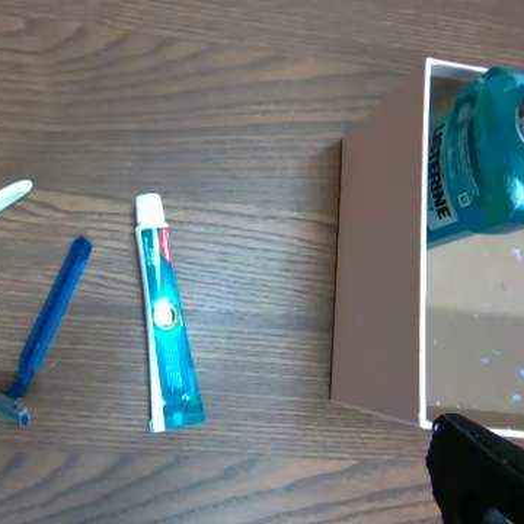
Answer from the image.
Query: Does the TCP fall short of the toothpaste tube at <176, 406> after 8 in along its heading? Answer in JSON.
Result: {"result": false}
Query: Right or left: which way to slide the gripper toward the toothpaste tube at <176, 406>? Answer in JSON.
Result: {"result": "left"}
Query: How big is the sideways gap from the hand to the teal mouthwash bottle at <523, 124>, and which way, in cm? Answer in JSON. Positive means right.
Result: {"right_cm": 13.4}
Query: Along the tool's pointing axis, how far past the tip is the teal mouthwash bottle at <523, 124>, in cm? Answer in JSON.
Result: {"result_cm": 13.0}
